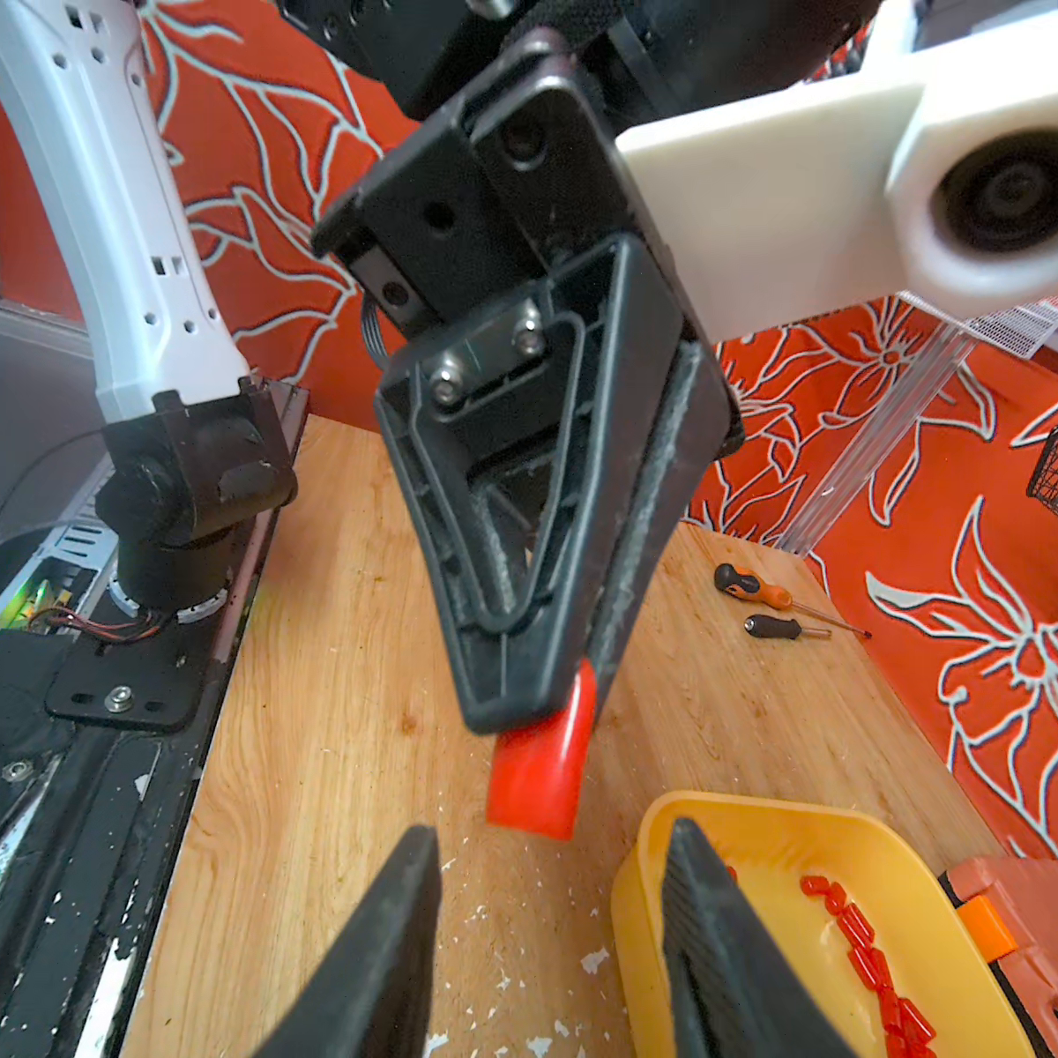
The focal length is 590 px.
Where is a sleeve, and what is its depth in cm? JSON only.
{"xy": [533, 776], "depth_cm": 7.7}
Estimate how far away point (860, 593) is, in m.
0.844
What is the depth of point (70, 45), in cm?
28.1
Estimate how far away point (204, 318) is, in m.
0.326
